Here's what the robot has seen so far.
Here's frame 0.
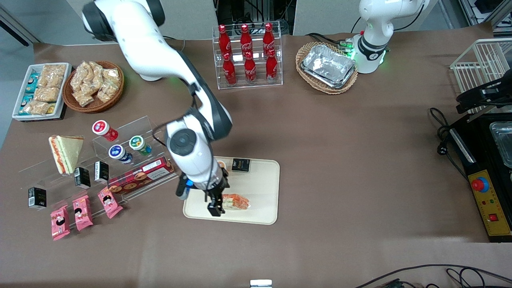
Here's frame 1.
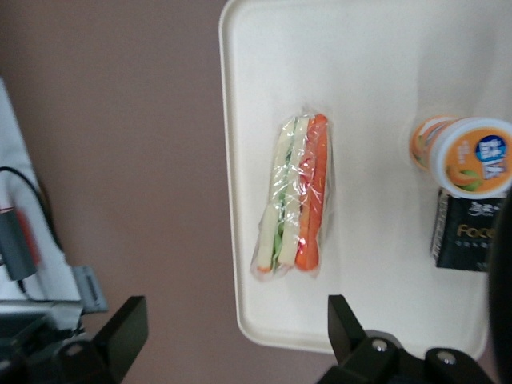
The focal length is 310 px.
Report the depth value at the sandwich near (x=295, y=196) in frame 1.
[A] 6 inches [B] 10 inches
B
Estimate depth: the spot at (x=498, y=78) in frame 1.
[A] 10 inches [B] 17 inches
A
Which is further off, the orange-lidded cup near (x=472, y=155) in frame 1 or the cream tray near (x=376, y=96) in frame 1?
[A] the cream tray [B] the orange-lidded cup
A
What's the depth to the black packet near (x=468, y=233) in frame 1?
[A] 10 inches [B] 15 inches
A
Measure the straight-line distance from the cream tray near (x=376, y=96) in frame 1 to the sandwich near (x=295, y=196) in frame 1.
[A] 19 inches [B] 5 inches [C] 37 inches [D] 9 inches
B
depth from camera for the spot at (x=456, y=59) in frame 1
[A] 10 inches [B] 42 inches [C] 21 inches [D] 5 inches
A
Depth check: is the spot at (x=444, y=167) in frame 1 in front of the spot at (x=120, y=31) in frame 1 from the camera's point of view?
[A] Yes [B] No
A
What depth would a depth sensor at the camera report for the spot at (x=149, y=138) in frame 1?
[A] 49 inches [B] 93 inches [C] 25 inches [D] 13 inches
D
